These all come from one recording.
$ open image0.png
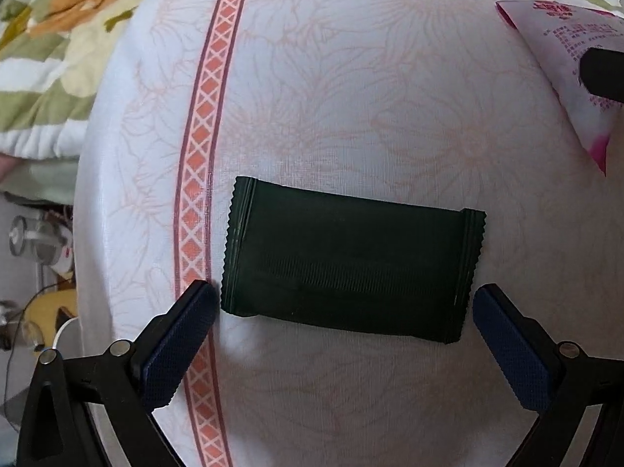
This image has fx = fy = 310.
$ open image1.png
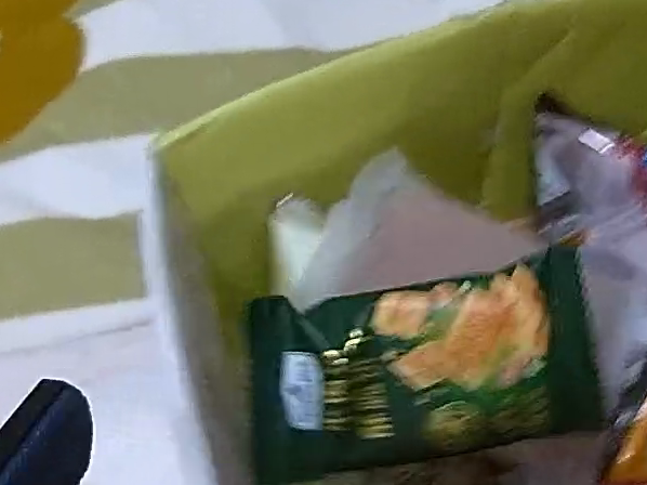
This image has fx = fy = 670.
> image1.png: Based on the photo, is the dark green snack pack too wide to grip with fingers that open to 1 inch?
Yep
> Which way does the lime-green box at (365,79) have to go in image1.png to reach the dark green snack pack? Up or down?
Down
